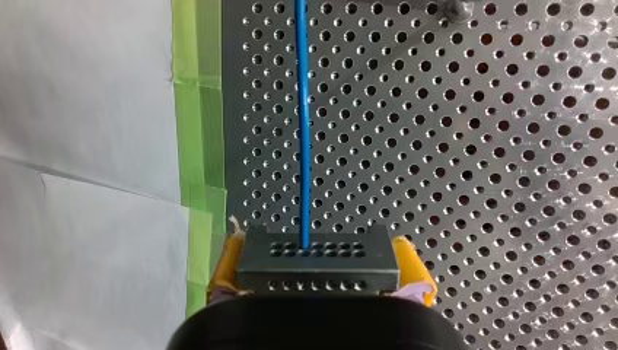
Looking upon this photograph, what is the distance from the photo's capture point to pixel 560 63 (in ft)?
0.996

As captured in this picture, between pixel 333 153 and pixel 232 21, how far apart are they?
0.464ft

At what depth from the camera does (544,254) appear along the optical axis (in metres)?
0.338

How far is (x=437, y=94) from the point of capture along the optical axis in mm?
334

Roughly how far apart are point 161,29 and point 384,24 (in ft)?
0.666

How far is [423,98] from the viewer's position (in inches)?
13.42

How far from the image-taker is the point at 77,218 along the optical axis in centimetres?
49.9

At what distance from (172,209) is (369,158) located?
0.211 m

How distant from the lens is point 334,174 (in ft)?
1.240

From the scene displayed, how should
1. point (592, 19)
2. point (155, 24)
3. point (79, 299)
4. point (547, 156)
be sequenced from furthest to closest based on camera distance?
point (79, 299) > point (155, 24) > point (547, 156) > point (592, 19)

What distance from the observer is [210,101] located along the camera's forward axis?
1.312 feet

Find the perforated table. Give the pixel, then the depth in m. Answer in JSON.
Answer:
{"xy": [472, 146], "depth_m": 0.341}

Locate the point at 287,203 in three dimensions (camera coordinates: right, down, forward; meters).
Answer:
(-0.021, 0.015, 0.399)

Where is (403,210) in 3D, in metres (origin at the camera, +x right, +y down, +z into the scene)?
(0.077, 0.020, 0.366)

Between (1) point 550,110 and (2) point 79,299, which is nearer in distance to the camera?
(1) point 550,110

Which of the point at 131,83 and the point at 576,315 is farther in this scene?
the point at 131,83

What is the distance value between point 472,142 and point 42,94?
0.438 meters

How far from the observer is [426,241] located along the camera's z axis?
36.6cm

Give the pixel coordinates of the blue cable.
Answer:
(302,124)
